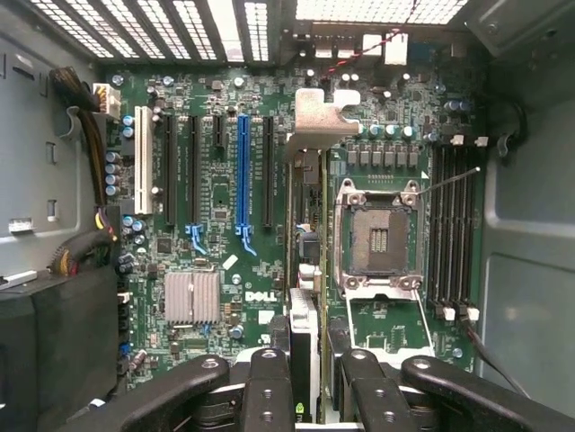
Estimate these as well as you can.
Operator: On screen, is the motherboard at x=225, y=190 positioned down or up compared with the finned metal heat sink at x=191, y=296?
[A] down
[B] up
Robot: B
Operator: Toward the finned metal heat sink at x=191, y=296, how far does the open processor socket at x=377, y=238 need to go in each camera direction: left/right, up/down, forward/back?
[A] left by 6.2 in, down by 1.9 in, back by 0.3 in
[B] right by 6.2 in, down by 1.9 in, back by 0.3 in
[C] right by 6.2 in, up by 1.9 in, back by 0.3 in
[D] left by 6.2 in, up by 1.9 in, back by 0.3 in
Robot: A
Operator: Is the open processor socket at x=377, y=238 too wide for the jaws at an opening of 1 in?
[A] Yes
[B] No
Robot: A
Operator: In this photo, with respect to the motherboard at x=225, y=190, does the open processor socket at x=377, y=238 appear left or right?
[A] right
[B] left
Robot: A
